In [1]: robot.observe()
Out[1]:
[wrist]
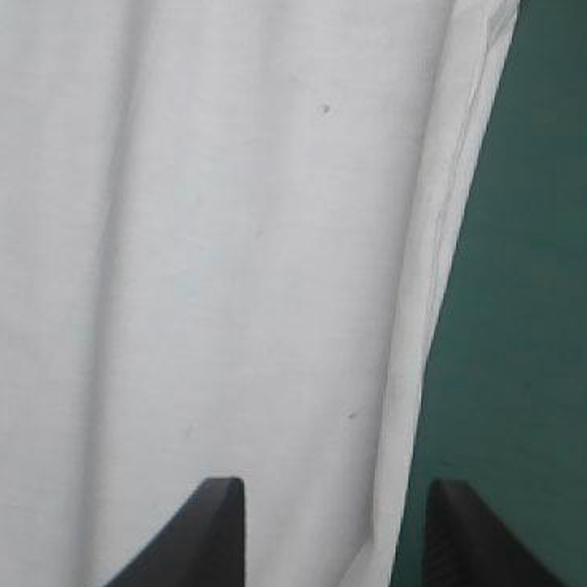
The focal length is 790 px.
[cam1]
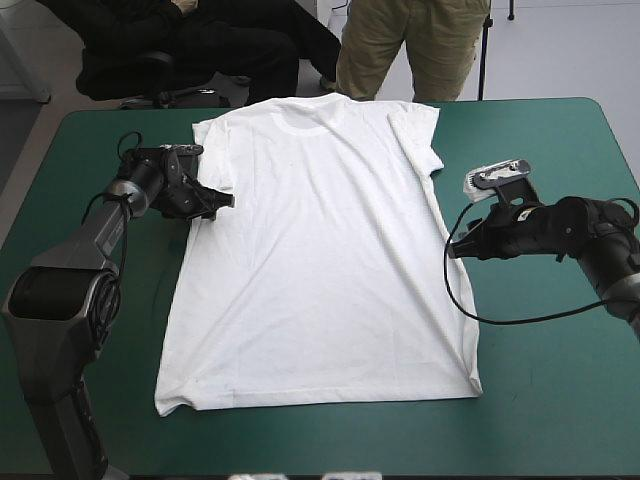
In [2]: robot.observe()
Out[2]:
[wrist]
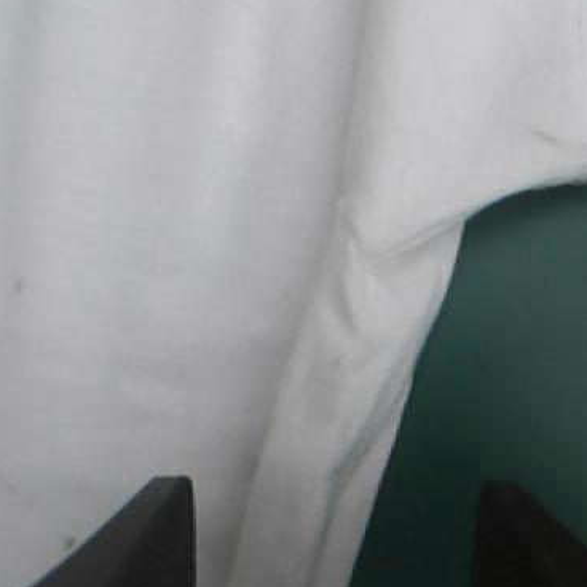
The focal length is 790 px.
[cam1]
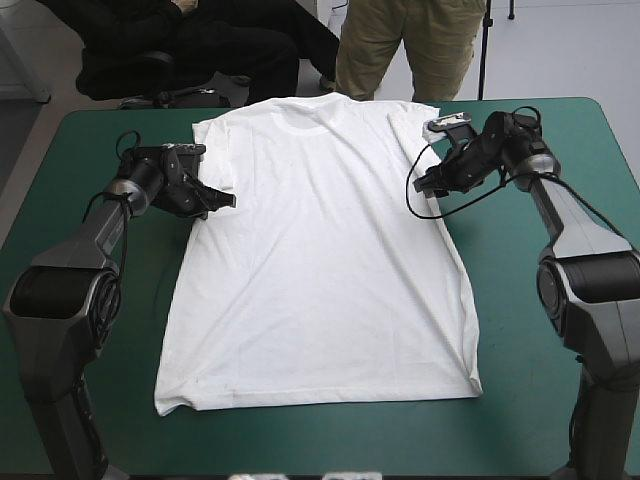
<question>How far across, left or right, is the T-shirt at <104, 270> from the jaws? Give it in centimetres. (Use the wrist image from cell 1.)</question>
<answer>About 7.9cm left.</answer>
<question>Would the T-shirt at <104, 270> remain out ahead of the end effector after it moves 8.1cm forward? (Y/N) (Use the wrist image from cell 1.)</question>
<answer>Y</answer>
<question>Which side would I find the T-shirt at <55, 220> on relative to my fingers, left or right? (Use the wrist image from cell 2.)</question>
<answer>Left, no doubt.</answer>
